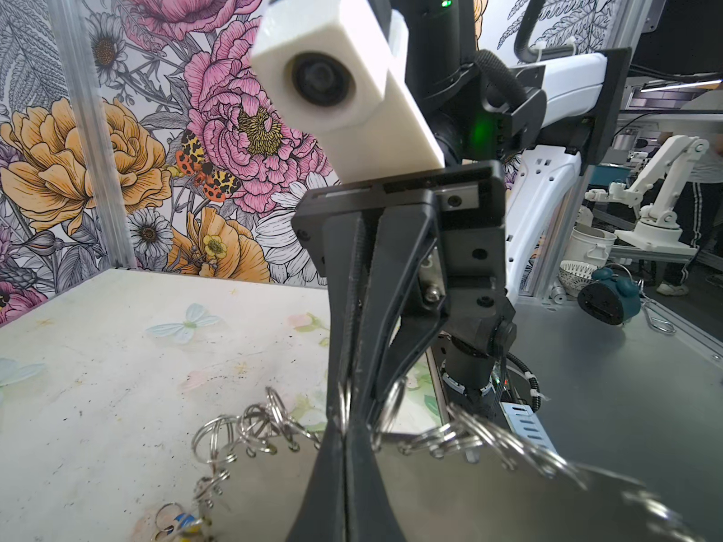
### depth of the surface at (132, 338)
48.5 cm

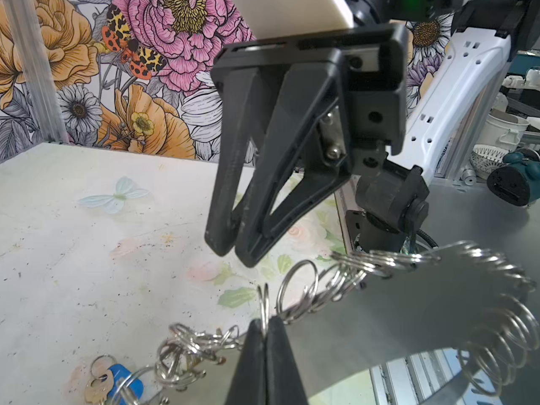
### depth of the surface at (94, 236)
44.9 cm

